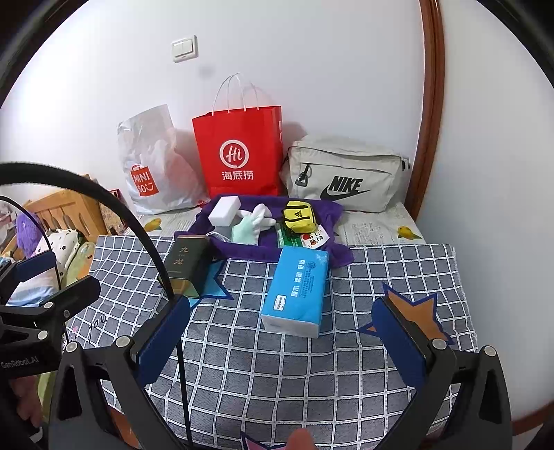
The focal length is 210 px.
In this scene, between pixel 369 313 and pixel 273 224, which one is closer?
pixel 369 313

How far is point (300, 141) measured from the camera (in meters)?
0.552

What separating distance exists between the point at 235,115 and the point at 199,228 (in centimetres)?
30.8

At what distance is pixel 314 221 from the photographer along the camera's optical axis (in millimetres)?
500

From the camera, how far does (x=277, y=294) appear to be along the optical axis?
324 mm

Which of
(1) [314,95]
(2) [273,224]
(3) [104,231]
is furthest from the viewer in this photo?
(3) [104,231]

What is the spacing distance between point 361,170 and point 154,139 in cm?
57.0

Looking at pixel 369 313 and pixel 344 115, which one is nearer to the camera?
pixel 369 313

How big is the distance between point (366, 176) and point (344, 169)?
0.066 metres

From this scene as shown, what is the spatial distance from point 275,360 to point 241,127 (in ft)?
1.722

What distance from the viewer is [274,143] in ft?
1.708

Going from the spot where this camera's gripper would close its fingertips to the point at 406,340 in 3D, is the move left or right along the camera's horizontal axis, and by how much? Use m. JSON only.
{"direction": "right", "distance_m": 0.048}

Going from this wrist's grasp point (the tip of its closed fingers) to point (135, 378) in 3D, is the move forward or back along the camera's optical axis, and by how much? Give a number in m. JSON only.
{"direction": "back", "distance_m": 0.086}

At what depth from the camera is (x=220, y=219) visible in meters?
0.488

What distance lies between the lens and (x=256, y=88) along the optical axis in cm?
54.0

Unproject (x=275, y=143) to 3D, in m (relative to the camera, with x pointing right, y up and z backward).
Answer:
(-0.017, 0.243, -0.527)

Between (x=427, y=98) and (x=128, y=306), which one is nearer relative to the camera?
(x=128, y=306)

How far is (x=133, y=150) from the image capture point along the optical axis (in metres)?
0.448

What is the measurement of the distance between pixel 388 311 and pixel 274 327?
265 millimetres

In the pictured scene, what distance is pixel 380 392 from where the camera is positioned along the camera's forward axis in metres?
0.224

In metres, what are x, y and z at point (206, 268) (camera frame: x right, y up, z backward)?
(-0.154, -0.068, -0.417)

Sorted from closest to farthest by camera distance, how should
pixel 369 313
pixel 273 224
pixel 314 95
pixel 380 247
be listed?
pixel 369 313 < pixel 380 247 < pixel 273 224 < pixel 314 95

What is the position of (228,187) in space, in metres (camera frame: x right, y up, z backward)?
(-0.158, 0.146, -0.616)

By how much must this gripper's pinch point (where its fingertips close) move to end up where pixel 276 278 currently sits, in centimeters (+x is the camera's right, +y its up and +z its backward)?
(-0.9, -3.5, -22.1)

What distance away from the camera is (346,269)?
42.5cm

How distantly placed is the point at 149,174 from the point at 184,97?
29.7 centimetres

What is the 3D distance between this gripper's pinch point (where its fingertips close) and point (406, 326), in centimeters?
7.7
